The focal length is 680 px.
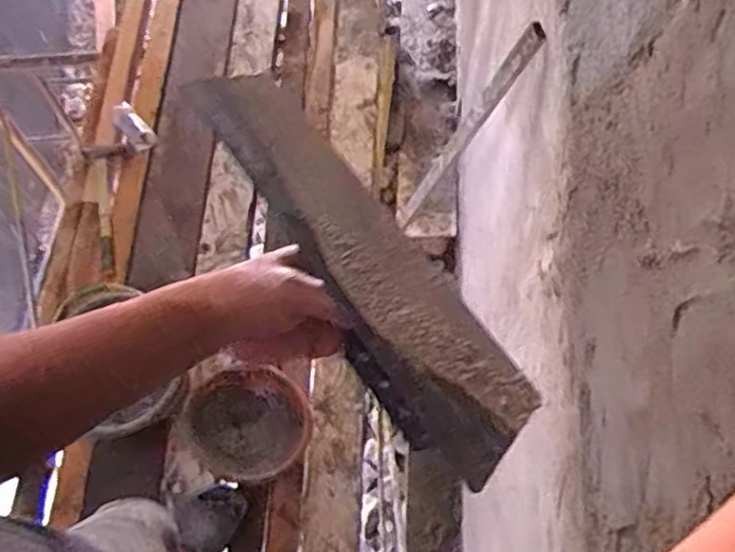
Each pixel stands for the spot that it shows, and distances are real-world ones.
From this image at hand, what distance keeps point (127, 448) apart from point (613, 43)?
126.7cm

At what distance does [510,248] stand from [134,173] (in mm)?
1122

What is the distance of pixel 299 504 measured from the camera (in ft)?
4.817

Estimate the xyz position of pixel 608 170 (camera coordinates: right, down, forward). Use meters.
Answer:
(0.414, -0.181, 1.168)

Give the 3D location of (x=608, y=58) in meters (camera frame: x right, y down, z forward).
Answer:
(0.449, -0.406, 1.268)

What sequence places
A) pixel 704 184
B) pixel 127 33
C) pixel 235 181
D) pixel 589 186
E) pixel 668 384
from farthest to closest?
pixel 127 33 → pixel 235 181 → pixel 589 186 → pixel 668 384 → pixel 704 184

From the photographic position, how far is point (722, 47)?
2.595ft

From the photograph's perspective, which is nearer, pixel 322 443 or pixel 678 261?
pixel 678 261

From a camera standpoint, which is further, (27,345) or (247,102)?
(247,102)

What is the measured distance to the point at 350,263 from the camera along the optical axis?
0.423 meters

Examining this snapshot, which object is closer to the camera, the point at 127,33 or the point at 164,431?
the point at 164,431

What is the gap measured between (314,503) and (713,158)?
3.461 ft

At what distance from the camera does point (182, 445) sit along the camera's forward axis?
4.775 feet

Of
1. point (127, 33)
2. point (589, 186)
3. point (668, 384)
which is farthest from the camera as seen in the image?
point (127, 33)

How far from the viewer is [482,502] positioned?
239.6cm

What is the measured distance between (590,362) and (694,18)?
0.609 meters

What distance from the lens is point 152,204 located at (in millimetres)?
1817

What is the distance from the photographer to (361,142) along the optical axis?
181.8cm

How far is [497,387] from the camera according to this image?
44.4 cm

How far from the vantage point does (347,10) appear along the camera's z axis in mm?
1989

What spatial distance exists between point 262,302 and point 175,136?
149.3 cm

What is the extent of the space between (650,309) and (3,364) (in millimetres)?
842

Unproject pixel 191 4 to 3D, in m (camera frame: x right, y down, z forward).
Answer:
(-0.511, -0.789, 1.973)
